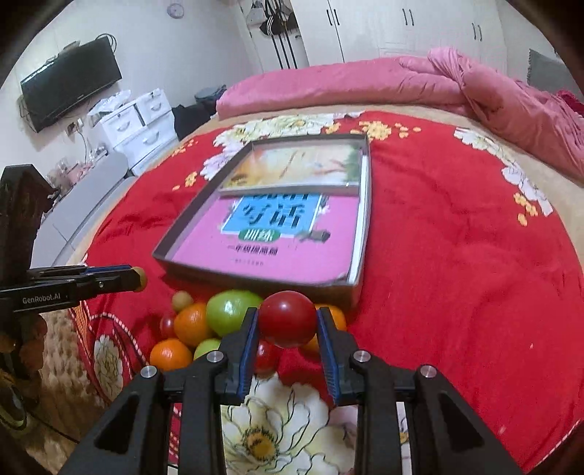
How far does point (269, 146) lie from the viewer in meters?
0.393

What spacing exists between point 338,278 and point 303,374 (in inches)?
3.43

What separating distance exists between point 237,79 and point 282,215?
10.393 ft

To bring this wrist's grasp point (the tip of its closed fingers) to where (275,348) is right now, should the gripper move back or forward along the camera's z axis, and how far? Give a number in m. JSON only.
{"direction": "forward", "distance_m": 0.036}

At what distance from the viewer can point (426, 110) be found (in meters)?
0.469

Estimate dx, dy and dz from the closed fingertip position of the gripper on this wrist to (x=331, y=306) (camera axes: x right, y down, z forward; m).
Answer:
(0.031, 0.002, 0.038)

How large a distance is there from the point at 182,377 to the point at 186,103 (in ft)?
8.222

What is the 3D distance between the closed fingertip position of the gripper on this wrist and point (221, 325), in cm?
6.9

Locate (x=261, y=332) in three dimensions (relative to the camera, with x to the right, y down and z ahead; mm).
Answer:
(-14, 39, 109)

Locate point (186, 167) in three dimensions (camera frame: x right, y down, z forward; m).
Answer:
(-0.237, -0.204, 0.447)

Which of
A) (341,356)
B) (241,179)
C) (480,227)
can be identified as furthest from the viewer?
(241,179)

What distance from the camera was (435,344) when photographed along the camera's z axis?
0.132 metres

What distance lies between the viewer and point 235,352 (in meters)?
0.078

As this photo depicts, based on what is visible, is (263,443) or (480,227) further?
(480,227)

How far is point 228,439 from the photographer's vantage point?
0.417ft

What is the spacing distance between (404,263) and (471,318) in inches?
3.18

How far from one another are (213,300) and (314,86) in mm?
736

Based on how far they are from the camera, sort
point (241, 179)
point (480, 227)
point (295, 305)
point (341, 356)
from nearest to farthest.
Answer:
point (341, 356) < point (295, 305) < point (480, 227) < point (241, 179)

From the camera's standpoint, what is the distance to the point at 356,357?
0.233 feet

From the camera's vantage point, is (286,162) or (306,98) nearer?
(286,162)

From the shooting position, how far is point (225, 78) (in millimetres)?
2080

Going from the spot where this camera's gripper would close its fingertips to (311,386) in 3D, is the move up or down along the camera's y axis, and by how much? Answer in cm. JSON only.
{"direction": "down", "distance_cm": 5.8}

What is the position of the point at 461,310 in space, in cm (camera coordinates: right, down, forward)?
(14.0, 4.5, 14.0)

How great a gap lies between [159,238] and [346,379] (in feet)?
1.130

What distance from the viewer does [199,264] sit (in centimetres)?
24.2

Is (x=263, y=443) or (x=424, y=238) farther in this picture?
(x=424, y=238)

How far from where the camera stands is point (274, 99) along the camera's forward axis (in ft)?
2.094
